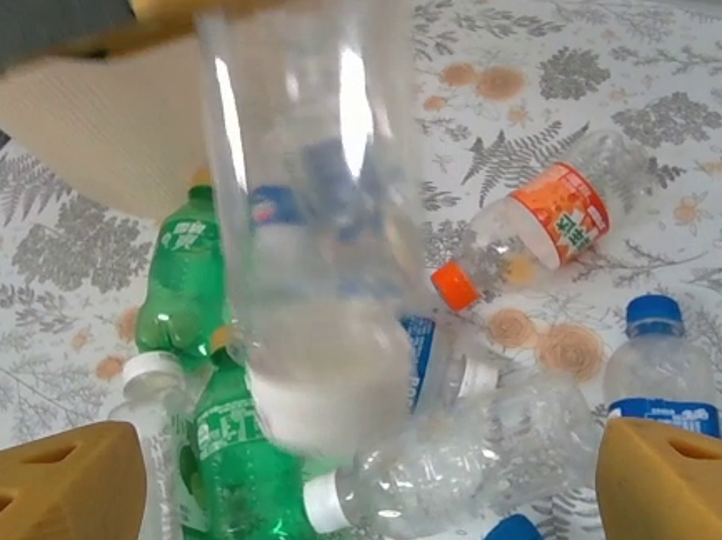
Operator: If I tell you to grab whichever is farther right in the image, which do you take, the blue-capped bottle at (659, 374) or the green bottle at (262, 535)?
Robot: the blue-capped bottle
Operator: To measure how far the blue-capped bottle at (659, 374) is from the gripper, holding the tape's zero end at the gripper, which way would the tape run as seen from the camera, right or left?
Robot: right
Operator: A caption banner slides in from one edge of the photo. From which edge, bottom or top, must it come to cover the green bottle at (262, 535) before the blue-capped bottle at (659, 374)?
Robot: bottom
